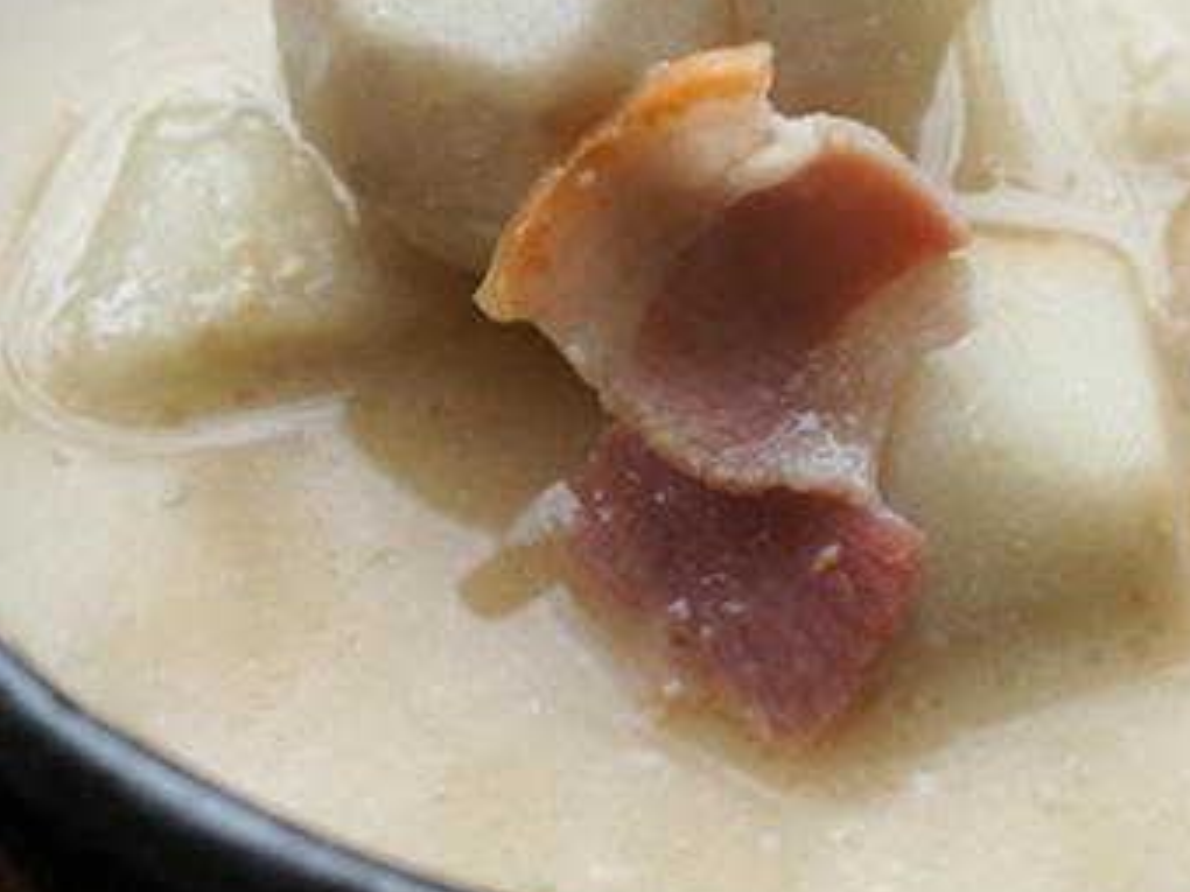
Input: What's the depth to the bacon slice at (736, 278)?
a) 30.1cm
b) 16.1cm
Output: a
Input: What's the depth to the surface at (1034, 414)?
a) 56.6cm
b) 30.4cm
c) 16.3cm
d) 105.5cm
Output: b
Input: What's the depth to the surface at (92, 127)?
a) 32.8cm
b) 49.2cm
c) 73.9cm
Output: a
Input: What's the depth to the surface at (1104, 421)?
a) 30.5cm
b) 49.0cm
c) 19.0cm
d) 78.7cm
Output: a
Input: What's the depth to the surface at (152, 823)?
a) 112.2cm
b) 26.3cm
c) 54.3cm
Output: b
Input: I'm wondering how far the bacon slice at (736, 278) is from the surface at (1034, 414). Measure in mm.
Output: 20mm
